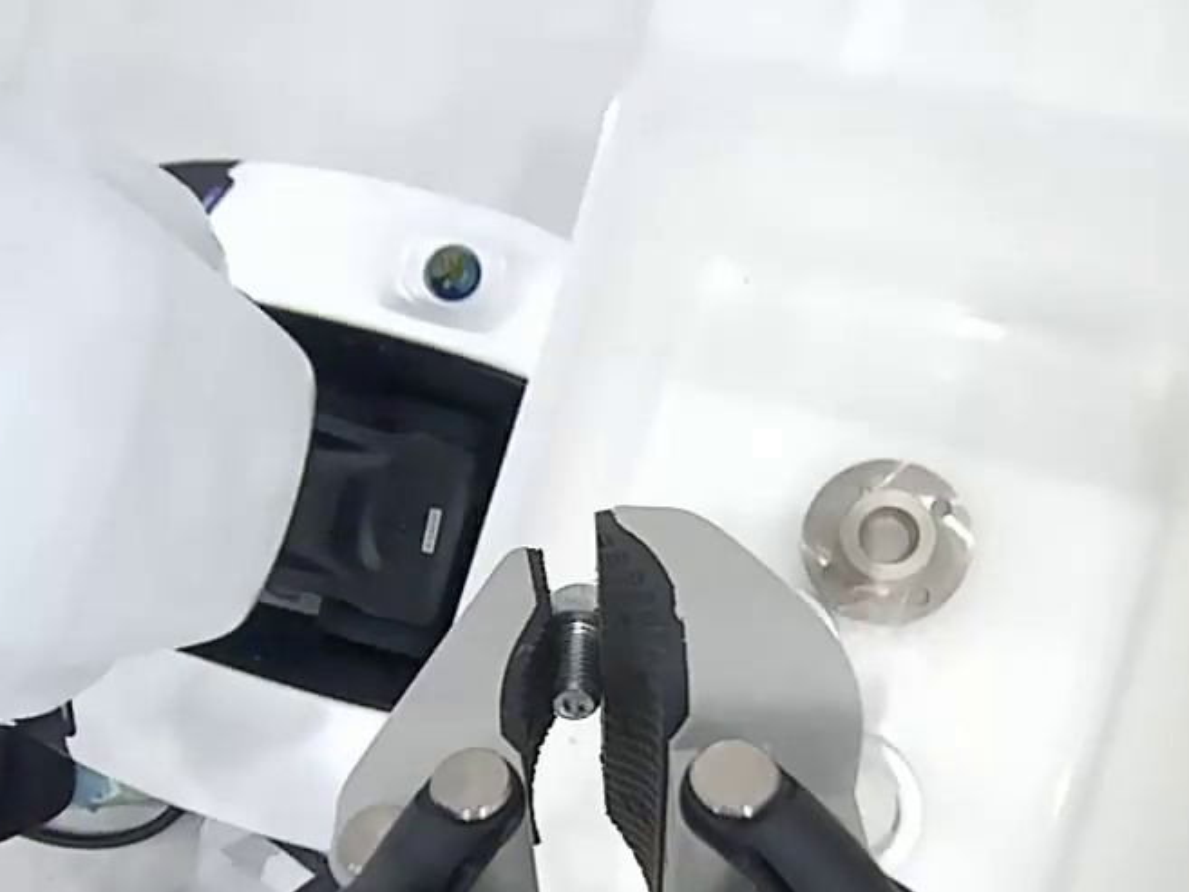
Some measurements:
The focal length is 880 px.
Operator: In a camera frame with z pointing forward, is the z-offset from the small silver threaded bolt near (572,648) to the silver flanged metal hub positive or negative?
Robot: positive
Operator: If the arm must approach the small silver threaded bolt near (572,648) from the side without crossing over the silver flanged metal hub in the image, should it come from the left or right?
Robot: left
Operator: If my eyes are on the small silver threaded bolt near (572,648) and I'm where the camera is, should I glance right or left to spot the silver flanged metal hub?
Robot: right
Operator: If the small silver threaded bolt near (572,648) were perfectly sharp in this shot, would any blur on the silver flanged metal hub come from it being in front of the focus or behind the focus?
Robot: behind the focus
